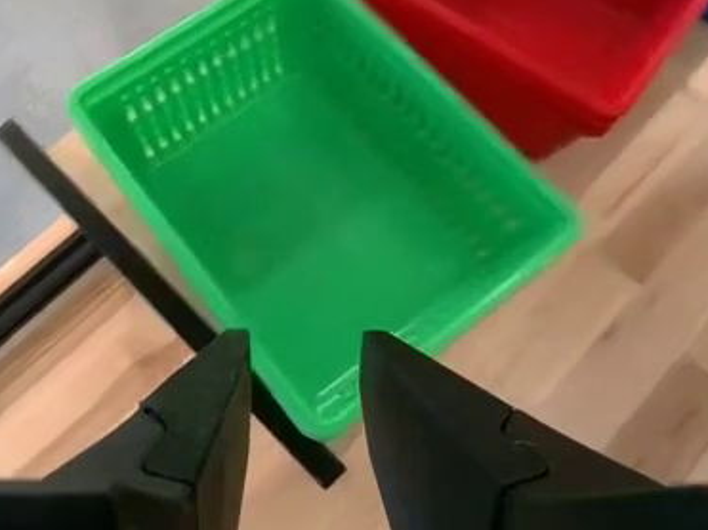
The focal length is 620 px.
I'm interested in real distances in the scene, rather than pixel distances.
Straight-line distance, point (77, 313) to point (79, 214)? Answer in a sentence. The 3D distance between point (77, 313) and point (79, 214) comes to 7.3 in.
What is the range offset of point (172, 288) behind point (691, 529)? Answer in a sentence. Compared with point (691, 529), point (172, 288) is farther from the lens by 7.6 in.
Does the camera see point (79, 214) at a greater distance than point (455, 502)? yes
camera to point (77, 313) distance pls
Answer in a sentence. In camera coordinates, point (77, 313) has a depth of 15.9 in.
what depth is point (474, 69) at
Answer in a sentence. The depth of point (474, 69) is 10.4 in.
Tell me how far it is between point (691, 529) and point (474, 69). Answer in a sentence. Point (691, 529) and point (474, 69) sit about 9.6 in from each other.
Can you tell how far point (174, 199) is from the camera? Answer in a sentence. The distance between the camera and point (174, 199) comes out to 10.6 in.
